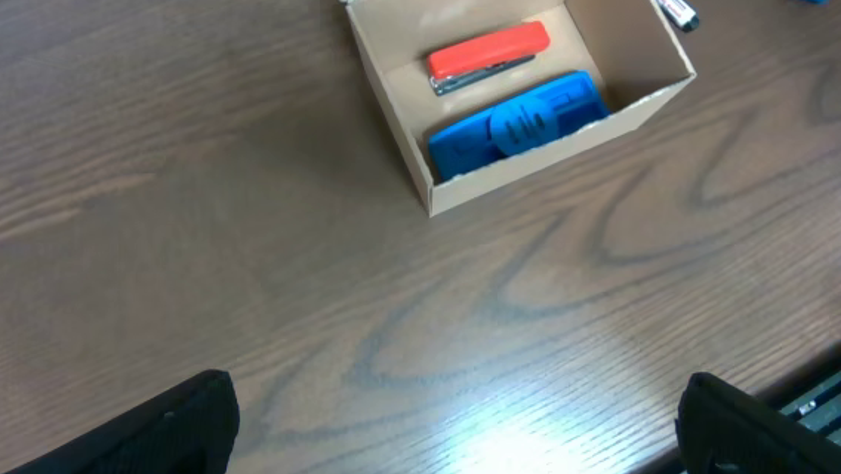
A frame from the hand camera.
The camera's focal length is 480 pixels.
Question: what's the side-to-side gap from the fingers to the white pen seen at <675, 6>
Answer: Right by 0.193m

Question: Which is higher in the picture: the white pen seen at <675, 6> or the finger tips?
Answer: The white pen seen at <675, 6>

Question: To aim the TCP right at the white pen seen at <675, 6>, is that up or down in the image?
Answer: Up

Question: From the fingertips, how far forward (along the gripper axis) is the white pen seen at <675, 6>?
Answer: Around 0.386m

